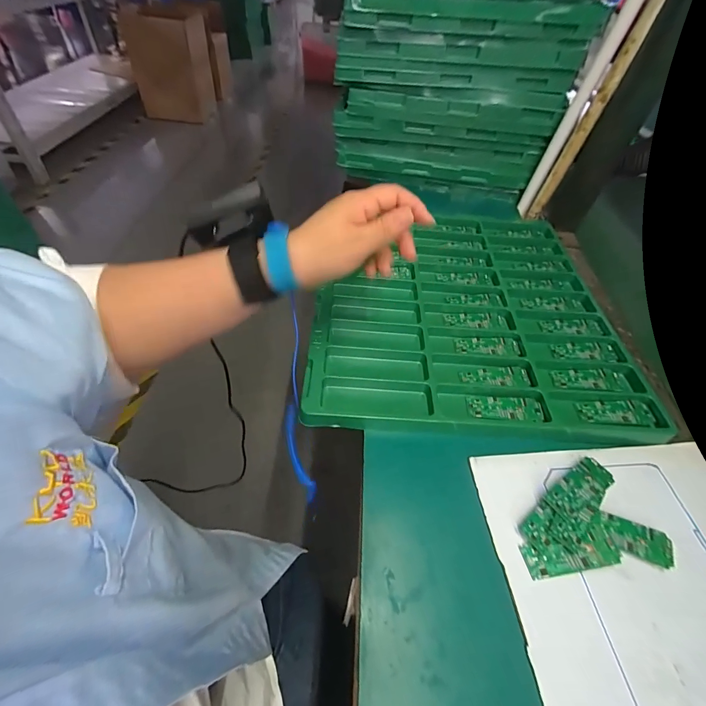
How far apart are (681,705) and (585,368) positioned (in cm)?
28.0

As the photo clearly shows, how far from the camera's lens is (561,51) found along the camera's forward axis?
20.34 inches

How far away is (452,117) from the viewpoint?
57.6 centimetres

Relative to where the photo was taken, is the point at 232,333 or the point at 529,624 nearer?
the point at 529,624

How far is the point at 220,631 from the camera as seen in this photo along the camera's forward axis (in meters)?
0.257

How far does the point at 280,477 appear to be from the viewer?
2.956 ft

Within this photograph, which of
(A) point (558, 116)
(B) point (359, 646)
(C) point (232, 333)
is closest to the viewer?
(B) point (359, 646)

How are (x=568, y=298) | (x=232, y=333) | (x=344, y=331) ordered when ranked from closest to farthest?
1. (x=344, y=331)
2. (x=568, y=298)
3. (x=232, y=333)

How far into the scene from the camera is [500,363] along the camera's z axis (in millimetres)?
404

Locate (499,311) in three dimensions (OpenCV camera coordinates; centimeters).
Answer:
(18.7, -5.3, 45.6)

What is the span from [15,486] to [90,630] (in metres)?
0.070

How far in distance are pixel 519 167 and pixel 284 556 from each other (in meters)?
0.705

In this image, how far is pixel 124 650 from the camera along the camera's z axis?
0.162m

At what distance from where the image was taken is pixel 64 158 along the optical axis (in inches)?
81.93

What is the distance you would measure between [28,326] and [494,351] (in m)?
0.411

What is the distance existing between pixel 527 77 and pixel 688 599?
2.163 feet

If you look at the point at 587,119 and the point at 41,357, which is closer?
the point at 41,357

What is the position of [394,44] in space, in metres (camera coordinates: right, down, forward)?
(0.061, -0.448, 0.519)

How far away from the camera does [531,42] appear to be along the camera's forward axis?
1.672 feet

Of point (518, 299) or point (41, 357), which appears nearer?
point (41, 357)

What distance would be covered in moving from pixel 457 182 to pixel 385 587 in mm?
648

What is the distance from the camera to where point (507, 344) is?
1.404 feet

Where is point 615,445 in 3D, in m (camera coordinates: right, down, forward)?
(0.258, 0.090, 0.350)
